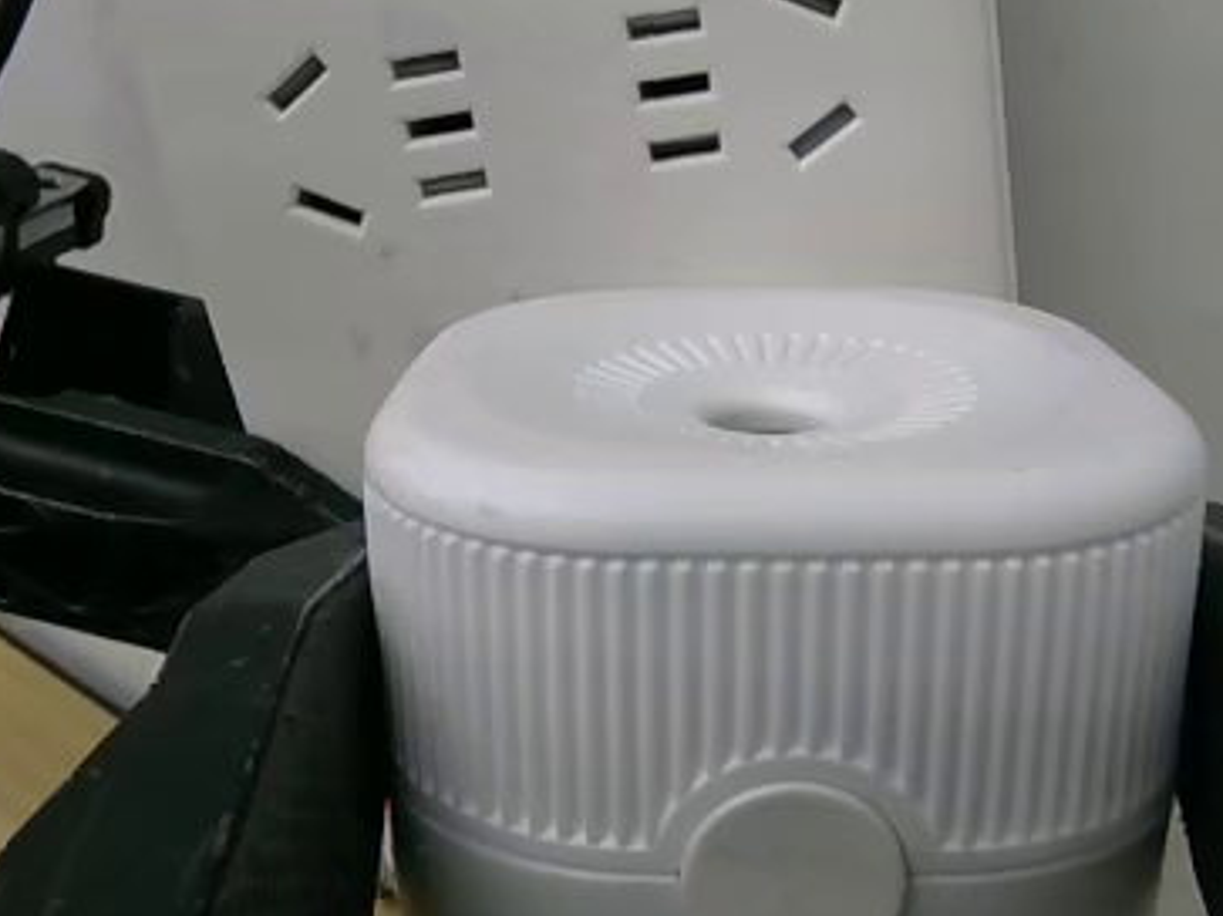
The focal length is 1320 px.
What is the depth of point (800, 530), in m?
0.07
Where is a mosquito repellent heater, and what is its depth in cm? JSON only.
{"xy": [769, 621], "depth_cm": 7.3}
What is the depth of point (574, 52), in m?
0.12
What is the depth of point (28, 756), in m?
0.43
